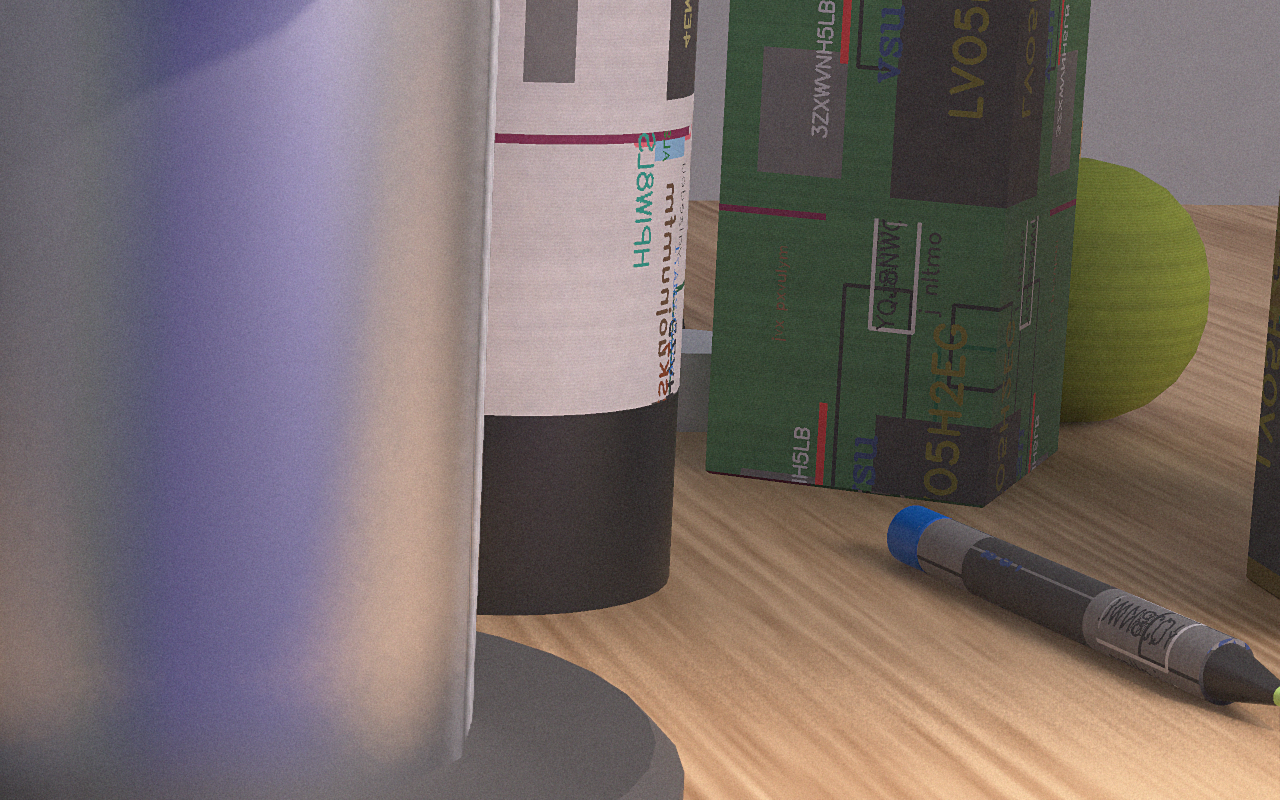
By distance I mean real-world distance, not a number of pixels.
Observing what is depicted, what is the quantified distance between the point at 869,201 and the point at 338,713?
35.9cm

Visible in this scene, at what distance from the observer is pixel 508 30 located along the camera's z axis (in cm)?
58.6

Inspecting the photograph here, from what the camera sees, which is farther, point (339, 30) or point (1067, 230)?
point (1067, 230)

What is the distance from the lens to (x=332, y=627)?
379 mm

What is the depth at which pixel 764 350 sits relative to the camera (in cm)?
73.5

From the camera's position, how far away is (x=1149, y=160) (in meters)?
3.822

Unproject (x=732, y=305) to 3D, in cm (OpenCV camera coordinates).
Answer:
(2.2, -2.2, 73.6)

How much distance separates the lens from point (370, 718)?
0.385 metres

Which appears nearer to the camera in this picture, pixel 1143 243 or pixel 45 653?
pixel 45 653

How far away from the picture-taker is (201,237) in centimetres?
36.3

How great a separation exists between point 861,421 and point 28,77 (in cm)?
39.1

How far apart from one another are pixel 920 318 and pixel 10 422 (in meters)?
0.378

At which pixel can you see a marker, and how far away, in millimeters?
[1083,609], 599 millimeters

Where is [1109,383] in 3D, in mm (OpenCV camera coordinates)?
(121, -4, 801)

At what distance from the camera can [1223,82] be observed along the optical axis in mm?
3773

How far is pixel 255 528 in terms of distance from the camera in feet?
1.216

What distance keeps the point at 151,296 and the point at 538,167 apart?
9.24 inches

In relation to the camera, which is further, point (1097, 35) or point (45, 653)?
point (1097, 35)
